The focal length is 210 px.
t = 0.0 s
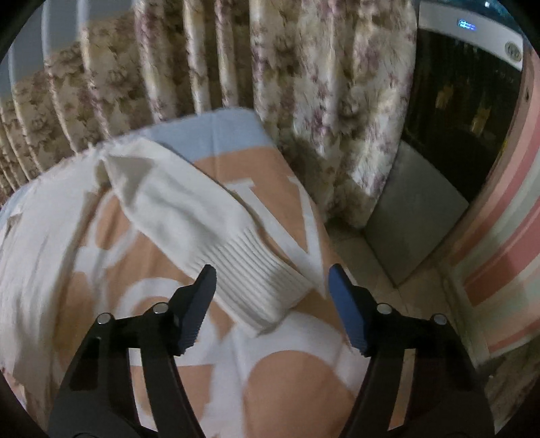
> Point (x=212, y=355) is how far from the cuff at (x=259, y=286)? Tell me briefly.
roughly 6.7cm
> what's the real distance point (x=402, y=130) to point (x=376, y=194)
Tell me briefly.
Around 26.2cm.
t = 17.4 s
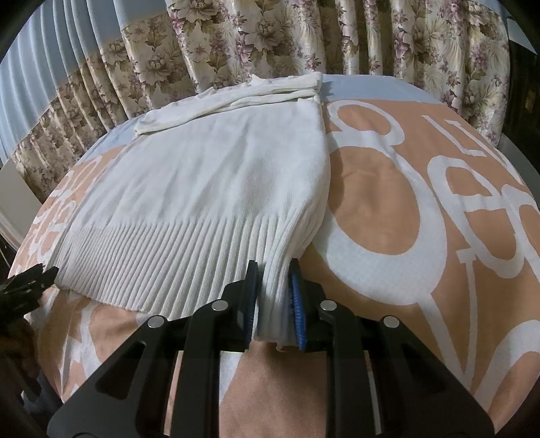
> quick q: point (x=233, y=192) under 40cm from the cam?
Yes
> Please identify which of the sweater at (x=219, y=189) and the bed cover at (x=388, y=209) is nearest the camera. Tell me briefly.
The bed cover sits closer.
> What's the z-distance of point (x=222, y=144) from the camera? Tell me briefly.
Roughly 23.3cm.
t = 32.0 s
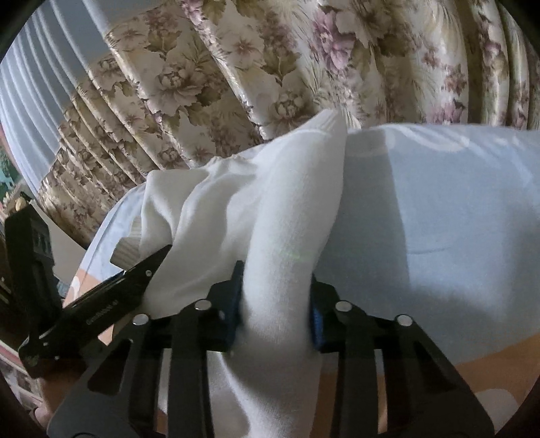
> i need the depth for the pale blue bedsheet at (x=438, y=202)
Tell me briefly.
It's about 11.8cm away.
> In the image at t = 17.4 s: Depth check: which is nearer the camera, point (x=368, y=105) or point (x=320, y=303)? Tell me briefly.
That's point (x=320, y=303).
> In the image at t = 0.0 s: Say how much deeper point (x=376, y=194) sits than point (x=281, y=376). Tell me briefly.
I'd say 59.3cm.
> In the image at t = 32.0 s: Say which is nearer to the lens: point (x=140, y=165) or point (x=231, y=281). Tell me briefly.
Point (x=231, y=281) is closer.
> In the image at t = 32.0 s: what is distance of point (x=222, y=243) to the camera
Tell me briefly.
Roughly 15.0cm.
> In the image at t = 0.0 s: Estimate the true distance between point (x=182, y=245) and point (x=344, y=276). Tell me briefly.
About 14.8cm, straight-line.
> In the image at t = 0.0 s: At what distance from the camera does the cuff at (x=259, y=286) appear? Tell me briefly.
15.8cm.
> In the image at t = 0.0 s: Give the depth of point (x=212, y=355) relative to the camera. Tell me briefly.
Depth: 12.3cm.
